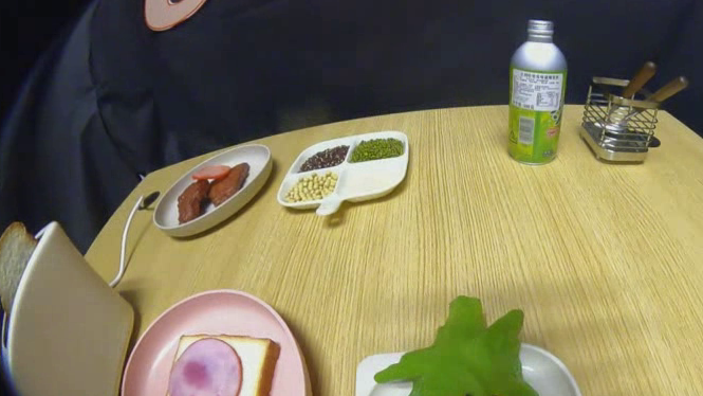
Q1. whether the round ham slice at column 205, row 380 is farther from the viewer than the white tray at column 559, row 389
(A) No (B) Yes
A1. (B)

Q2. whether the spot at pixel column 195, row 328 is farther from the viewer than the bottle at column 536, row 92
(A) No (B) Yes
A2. (A)

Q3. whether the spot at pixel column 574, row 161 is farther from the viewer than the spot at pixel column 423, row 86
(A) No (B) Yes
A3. (A)

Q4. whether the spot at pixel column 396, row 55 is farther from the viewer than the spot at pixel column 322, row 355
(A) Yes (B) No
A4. (A)

